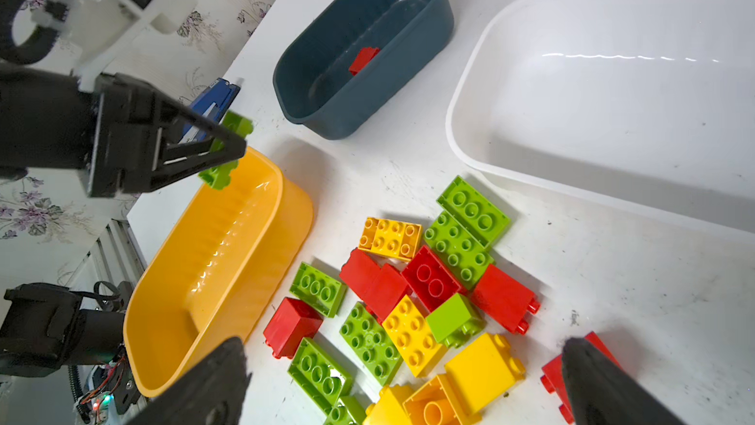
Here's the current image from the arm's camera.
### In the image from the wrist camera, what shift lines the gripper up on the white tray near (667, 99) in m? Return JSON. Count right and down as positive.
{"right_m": 0.211, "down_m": -0.018}

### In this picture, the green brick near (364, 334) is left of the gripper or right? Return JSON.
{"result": "left"}

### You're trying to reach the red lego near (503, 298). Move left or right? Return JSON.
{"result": "right"}

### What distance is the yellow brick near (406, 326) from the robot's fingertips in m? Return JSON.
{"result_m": 0.183}

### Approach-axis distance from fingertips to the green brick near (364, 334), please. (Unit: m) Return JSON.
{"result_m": 0.135}

